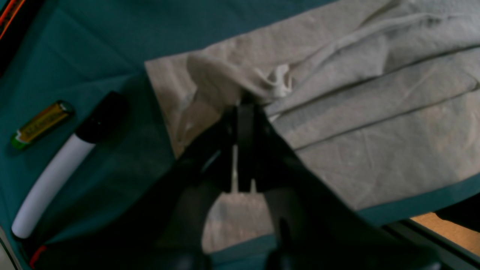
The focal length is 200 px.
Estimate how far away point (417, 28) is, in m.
0.17
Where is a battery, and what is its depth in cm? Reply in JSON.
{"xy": [42, 124], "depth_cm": 14.6}
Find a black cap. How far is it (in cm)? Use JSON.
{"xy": [104, 116], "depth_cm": 15.2}
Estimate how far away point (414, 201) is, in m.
0.18
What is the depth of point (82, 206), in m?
0.16
